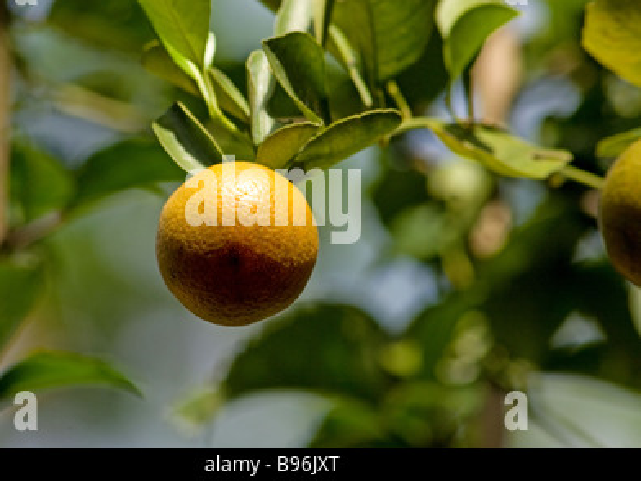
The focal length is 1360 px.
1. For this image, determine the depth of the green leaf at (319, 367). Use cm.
Roughly 62.3 cm.
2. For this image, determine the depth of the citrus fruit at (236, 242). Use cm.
Roughly 32.9 cm.
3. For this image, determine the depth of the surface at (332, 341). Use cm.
Roughly 63.0 cm.
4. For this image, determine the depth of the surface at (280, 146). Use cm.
Roughly 33.7 cm.
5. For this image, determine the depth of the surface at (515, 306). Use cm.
Roughly 58.3 cm.
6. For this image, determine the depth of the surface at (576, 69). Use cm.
Roughly 69.8 cm.
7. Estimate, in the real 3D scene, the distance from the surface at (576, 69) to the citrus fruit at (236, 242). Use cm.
Roughly 41.2 cm.
